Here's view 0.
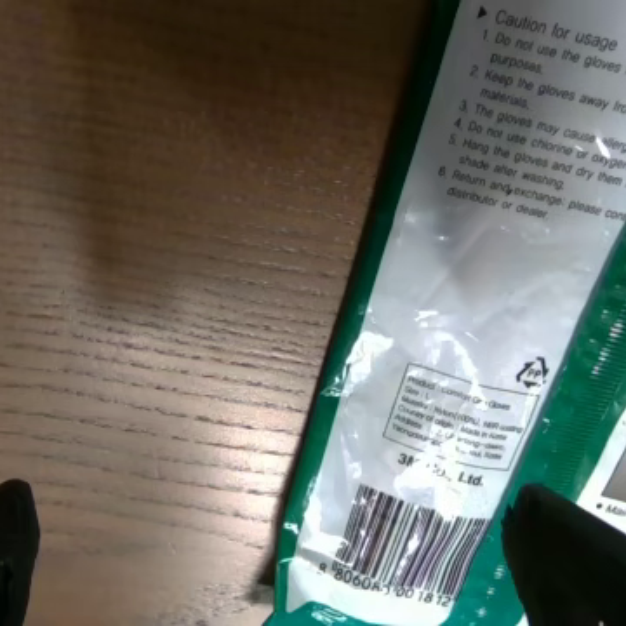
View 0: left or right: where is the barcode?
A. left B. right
B. right
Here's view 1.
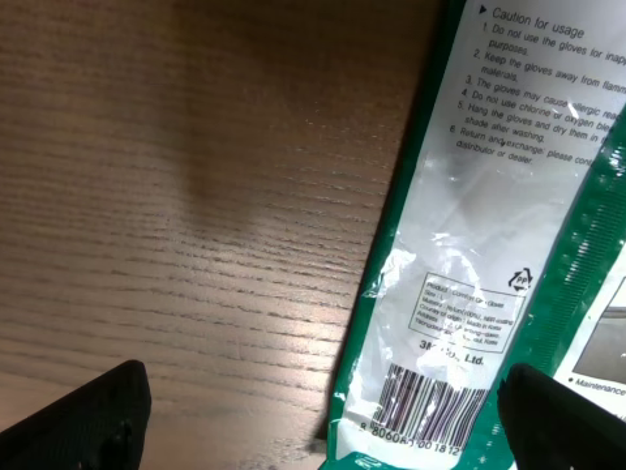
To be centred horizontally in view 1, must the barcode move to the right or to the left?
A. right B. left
B. left
